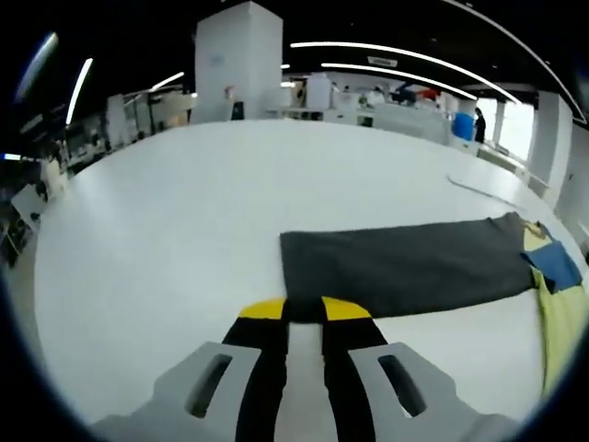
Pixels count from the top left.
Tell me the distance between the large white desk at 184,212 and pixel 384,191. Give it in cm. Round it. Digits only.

28

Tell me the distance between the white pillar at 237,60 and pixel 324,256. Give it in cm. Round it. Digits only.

280

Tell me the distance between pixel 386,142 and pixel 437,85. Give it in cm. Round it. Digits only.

662

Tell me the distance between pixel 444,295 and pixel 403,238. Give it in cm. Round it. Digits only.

7

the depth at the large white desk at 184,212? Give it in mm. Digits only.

217

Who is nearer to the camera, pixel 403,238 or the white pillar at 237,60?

pixel 403,238

